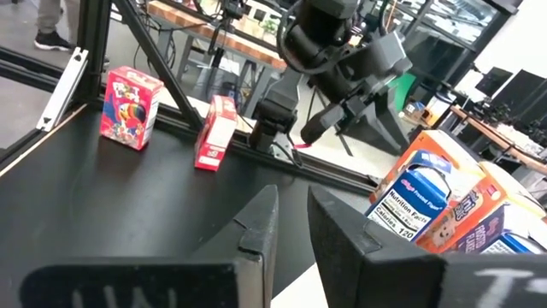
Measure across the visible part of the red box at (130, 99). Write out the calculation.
Actual size ≈ 12.6 cm
Edges: (121, 143), (137, 71)
Size in the image = √((137 - 121)² + (143 - 71)²) = 74 px
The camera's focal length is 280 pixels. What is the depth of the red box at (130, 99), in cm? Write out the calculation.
Distance from the camera = focal length × actual size / size in the image = 280 × 12.6 / 74 = 47.7 cm
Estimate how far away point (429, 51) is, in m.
4.670
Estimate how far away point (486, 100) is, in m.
3.518
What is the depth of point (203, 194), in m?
0.470
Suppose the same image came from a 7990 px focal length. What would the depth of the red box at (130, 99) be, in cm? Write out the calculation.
Distance from the camera = focal length × actual size / size in the image = 7990 × 12.6 / 74 = 1360.5 cm
